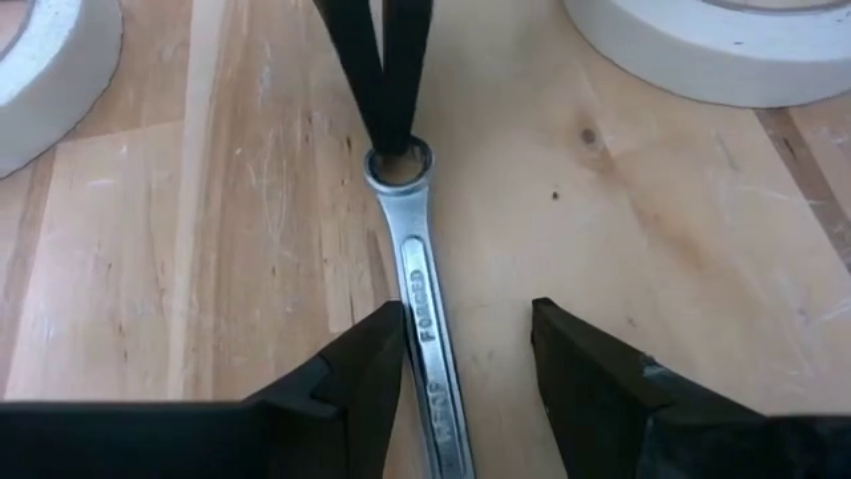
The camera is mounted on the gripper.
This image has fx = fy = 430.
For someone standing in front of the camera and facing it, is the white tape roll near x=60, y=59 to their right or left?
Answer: right
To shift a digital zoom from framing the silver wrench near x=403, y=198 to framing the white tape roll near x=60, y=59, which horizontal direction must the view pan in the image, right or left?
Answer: left
